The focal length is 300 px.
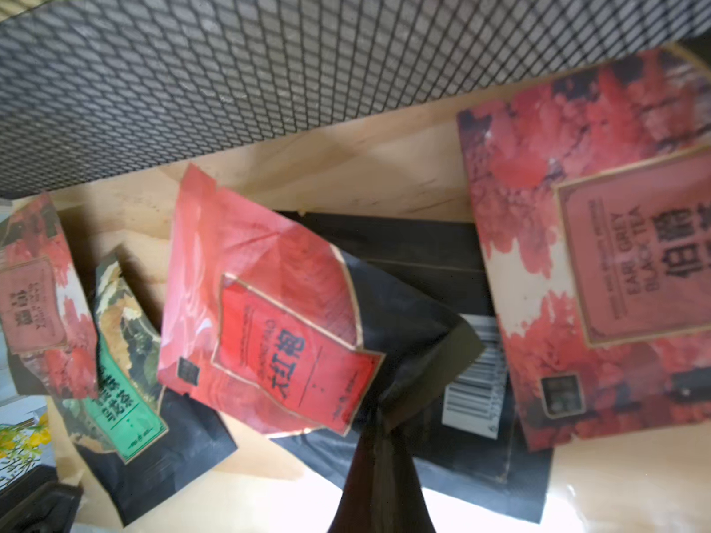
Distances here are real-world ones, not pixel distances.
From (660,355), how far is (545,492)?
0.047m

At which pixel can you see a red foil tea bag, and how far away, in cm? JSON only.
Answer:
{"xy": [273, 323], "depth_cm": 8.8}

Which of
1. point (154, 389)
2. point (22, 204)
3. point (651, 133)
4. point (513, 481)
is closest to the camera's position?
point (651, 133)

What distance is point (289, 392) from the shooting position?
9.2 cm

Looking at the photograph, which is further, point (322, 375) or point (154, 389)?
point (154, 389)

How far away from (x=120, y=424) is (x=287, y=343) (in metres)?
0.106

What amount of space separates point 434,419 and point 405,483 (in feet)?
0.086

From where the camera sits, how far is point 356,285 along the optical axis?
0.082 meters

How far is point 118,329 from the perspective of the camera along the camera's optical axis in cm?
12.7

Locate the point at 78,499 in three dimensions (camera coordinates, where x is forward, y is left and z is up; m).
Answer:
(0.154, 0.133, -0.105)

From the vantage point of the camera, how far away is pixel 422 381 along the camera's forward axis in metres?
0.082

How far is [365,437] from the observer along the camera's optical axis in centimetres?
8.5

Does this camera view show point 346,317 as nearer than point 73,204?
Yes

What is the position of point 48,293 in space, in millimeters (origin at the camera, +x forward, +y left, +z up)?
(136, 129, -11)

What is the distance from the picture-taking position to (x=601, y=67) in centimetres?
6.6

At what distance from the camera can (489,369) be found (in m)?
0.082

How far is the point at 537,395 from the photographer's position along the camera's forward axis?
7.5cm

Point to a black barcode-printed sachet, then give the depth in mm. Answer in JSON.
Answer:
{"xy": [472, 392], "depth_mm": 85}
